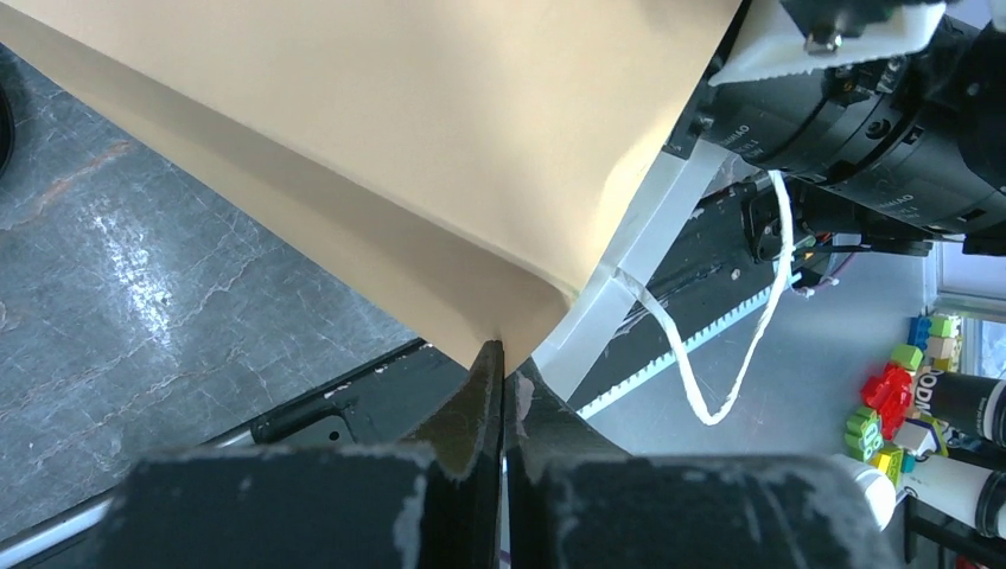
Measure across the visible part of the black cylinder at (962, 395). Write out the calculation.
Actual size ~ 7.5 cm
Opposite edges: (958, 429), (965, 374)
Size in the image = sqrt((965 - 958)**2 + (429 - 374)**2) = 55 px
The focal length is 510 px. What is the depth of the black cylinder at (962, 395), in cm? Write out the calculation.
Depth = focal length * actual size / size in the image = 510 * 7.5 / 55 = 69.5 cm
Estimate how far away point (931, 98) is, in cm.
13.5
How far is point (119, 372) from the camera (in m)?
0.273
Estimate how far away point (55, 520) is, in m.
0.269
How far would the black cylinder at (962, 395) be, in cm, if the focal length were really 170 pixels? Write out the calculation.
Depth = focal length * actual size / size in the image = 170 * 7.5 / 55 = 23.2 cm
